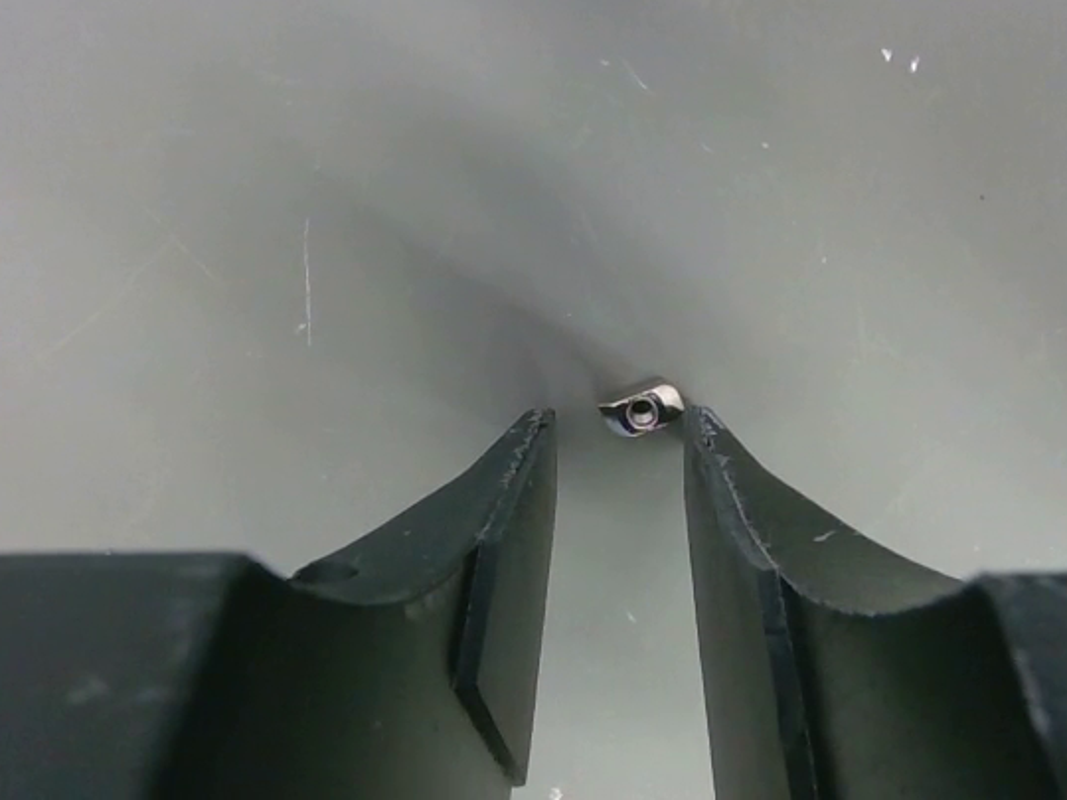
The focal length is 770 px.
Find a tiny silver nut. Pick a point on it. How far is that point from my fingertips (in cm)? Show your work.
Where the fingertips would meet: pixel (617, 426), depth ≈ 14.9 cm
Tiny silver nut: pixel (639, 409), depth ≈ 14.8 cm
Ahead = object depth - fingertip depth = 14.8 - 14.9 = -0.1 cm
Right of the fingertips ≈ 0.4 cm
Down from the fingertips ≈ -0.3 cm
Distance = sqrt(ahead^2 + right^2 + down^2) = sqrt((-0.1)^2 + 0.4^2 + (-0.3)^2) = 0.5 cm
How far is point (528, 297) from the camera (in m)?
0.143
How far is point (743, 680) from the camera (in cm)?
7.0
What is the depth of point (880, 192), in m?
0.139
